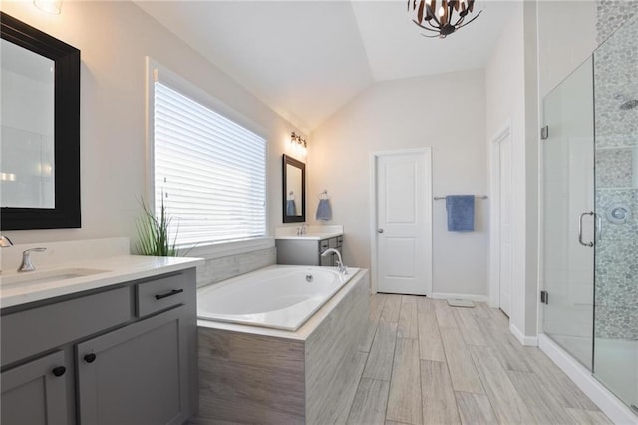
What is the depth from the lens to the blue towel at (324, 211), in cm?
424.2
